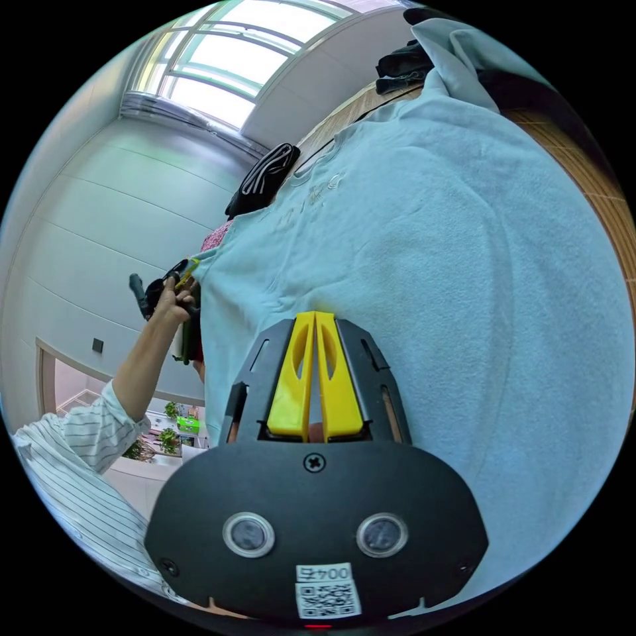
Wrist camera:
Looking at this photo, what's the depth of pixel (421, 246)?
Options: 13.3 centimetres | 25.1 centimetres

13.3 centimetres

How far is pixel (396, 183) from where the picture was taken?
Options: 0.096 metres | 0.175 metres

0.175 metres

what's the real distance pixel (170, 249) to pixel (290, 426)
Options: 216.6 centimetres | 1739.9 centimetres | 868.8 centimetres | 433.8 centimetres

216.6 centimetres

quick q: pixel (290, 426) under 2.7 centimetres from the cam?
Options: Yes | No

No

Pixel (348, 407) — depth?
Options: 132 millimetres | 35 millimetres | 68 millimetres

68 millimetres

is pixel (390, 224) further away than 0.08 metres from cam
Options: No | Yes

Yes

